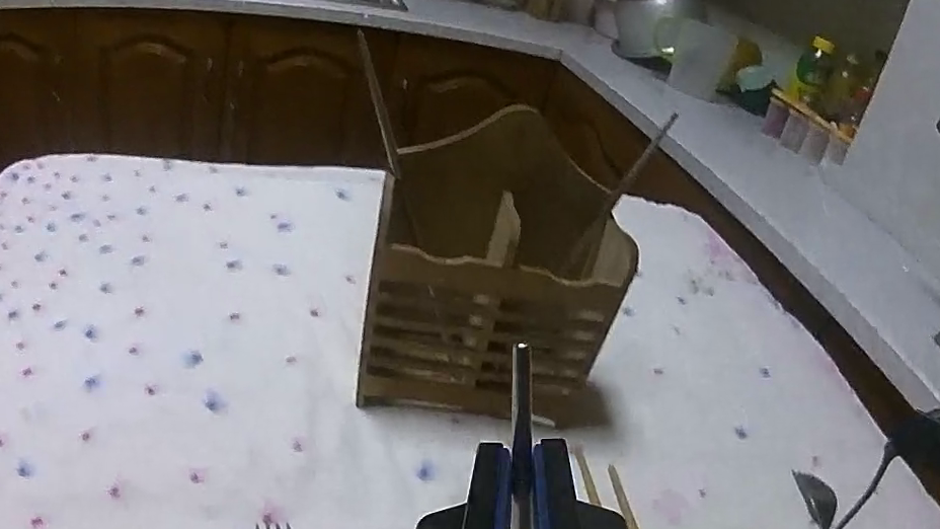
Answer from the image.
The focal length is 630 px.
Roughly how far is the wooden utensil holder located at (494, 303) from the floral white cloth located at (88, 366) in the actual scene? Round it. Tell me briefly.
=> ~0.26 meters
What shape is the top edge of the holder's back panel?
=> It is curved, rising to a rounded peak in the middle.
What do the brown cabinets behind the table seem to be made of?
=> The brown cabinets seem to be made of wood.
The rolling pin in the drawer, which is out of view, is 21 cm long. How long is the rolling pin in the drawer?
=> The rolling pin is 21 cm long.
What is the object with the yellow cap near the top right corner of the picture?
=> A bottle
